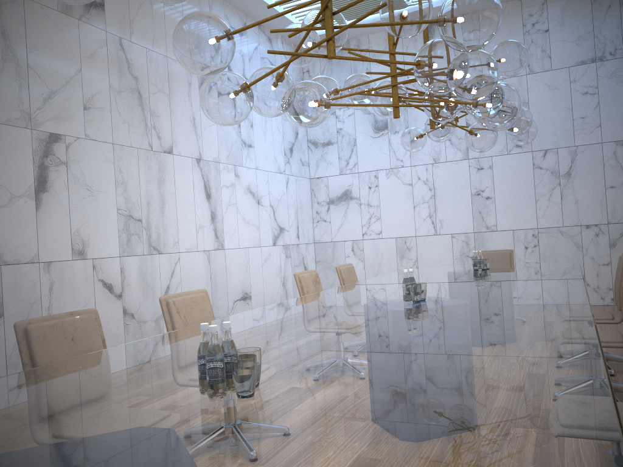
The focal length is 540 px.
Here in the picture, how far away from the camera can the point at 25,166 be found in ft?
16.3

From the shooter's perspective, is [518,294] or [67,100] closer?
[518,294]

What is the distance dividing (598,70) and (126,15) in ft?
22.5

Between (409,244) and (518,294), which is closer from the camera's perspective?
(518,294)

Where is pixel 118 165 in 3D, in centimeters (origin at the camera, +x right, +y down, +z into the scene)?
(-215, -76, 600)

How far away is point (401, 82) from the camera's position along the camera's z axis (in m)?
3.48

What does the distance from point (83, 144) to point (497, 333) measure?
4.75 m

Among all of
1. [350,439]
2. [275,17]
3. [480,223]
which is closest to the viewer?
[350,439]

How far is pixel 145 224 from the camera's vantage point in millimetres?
6321

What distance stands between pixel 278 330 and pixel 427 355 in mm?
989

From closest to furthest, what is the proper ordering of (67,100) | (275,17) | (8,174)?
(275,17)
(8,174)
(67,100)

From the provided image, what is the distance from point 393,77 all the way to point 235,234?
4.89 meters

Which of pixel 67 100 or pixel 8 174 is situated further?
pixel 67 100

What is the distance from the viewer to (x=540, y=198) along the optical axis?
8.69 metres

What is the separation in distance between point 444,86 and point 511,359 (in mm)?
1521

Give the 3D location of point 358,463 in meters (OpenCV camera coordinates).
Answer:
(0.09, 0.45, 1.06)

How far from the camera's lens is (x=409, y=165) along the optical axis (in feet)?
31.5

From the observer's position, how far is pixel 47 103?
522 centimetres

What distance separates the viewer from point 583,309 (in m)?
2.77

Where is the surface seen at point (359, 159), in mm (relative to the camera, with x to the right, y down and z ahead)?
(897, -1382, 10006)

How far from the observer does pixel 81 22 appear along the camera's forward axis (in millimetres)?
5669

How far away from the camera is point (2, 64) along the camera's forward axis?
15.8 ft

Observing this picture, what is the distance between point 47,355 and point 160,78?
4.90 m
